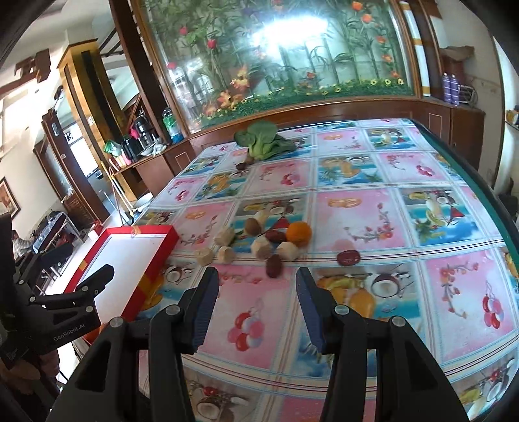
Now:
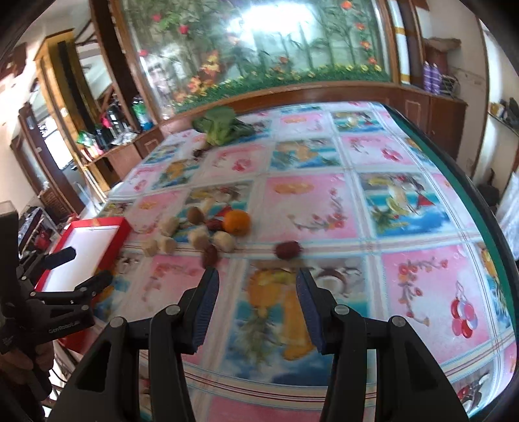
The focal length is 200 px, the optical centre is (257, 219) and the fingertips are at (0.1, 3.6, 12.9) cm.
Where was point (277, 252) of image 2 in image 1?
[338, 260]
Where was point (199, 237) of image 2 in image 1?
[263, 247]
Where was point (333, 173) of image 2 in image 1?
[377, 188]
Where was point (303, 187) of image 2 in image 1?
[352, 201]
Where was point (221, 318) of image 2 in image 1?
[290, 323]
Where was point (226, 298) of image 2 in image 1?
[292, 304]
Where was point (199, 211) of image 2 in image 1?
[256, 222]
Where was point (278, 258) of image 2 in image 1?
[340, 265]
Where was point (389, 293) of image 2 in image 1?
[434, 293]
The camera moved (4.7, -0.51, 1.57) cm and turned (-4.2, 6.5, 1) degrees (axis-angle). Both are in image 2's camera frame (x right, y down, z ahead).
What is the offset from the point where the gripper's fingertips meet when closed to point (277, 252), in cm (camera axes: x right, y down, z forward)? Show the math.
Same point in image 1: (338, 260)
Lens distortion: too large to triangulate
Depth by eye ≈ 19.7 cm
Right of the camera = (x - centre x) · depth / focal length = (277 - 257) · 19.7 / 200 = 2.0 cm
Down from the camera = (y - centre y) · depth / focal length = (252 - 219) · 19.7 / 200 = 3.3 cm
From the fingertips = (right, down, depth) - fingertips = (2.0, 3.3, 19.7) - (0.1, 3.6, 12.9) = (1.9, -0.3, 6.8) cm
Would closing now pinch that exact spot? no
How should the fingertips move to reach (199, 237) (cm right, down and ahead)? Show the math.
Same point in image 1: (263, 247)
Lens distortion: small
Without the rotation = (263, 247) rotated by (4.2, -6.5, -1) degrees = (241, 232)
Shift in x = 241 - 199 = 42 px
Pixels from centre = 241 - 257 = -16 px
Depth = (focal length · move right - pixels from centre · move ahead) / shift = (200 · 4.7 - (-16) · 1.57) / 42 = (940 - (-25.12)) / 42 = 965.12 / 42 = 23.0 cm
Right of the camera = (x - centre x) · depth / focal length = (199 - 257) · 23.0 / 200 = -6.7 cm
Down from the camera = (y - centre y) · depth / focal length = (237 - 219) · 23.0 / 200 = 2.1 cm
From the fingertips = (right, down, depth) - fingertips = (-6.7, 2.1, 23.0) - (0.1, 3.6, 12.9) = (-6.8, -1.5, 10.1) cm
Would closing now pinch that exact spot? no
